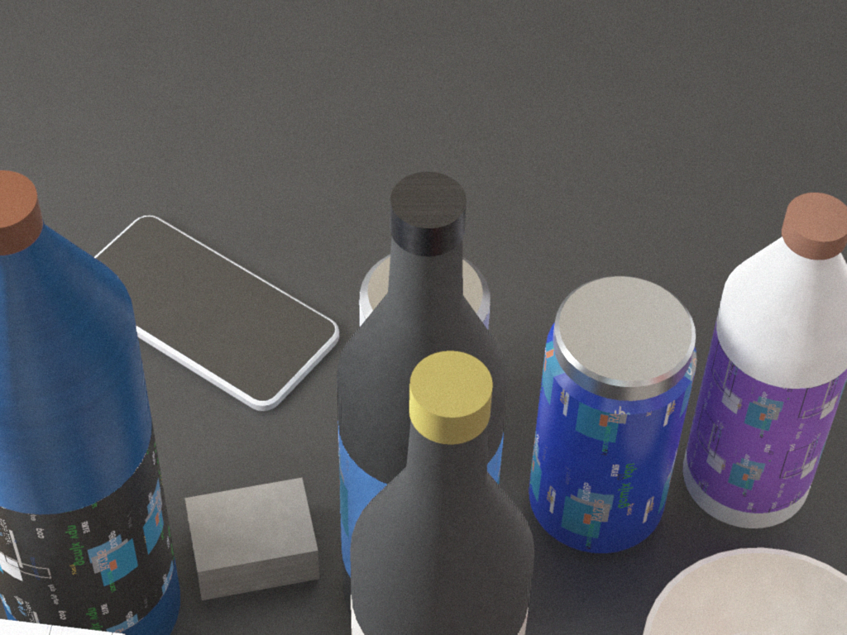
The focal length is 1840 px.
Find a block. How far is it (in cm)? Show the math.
Pixel: (252, 538)
Edges: (192, 549), (313, 528)
Span in pixels = √((313 − 192)² + (549 − 528)²) = 123 px
Actual span ≈ 6.2 cm
Depth = focal length × actual span / span in pixels = 1840 × 6.2 / 123 = 92.7 cm
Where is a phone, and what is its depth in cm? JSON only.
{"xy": [217, 314], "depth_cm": 105.7}
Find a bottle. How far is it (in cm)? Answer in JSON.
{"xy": [773, 372], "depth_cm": 87.8}
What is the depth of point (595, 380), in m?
0.858
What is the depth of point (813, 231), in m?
0.834
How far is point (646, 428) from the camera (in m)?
0.880
